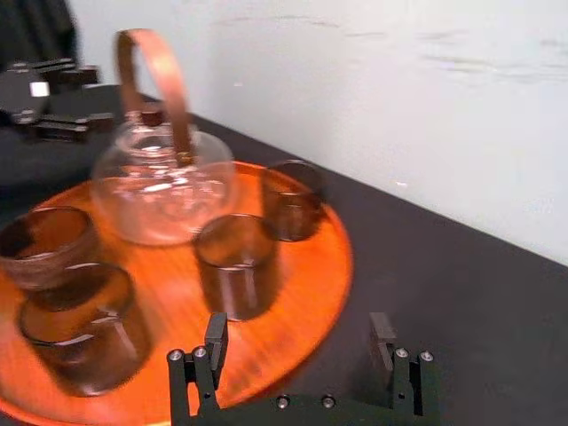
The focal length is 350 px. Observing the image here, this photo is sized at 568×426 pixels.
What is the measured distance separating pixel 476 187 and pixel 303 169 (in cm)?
19.4

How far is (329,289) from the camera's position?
308mm

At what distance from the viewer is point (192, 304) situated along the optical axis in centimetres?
29.2

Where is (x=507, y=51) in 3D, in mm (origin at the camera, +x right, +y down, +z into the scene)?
(200, -152, 313)

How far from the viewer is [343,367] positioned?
0.831 feet

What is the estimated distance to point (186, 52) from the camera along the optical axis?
2.000 ft

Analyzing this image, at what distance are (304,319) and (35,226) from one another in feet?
0.79

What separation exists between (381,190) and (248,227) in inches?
9.29

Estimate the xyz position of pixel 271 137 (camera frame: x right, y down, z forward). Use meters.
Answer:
(-0.024, -0.131, 0.562)

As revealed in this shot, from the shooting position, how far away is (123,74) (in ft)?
1.14

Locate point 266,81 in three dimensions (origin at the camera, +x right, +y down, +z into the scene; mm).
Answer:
(-28, -204, 517)

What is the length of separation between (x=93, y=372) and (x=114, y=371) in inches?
0.54

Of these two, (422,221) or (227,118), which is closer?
(422,221)

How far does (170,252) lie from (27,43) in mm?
794

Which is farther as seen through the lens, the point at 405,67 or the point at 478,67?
the point at 405,67

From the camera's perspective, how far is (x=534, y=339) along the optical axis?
276 mm

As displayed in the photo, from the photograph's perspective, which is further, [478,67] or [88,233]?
[478,67]

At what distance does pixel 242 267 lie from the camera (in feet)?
0.80

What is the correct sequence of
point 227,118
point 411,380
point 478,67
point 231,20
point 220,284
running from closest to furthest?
point 411,380 < point 220,284 < point 478,67 < point 231,20 < point 227,118

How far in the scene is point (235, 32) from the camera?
1.690 ft

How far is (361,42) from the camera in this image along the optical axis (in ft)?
1.31

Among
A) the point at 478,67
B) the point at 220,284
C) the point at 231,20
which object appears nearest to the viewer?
the point at 220,284

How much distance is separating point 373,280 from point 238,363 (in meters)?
0.15
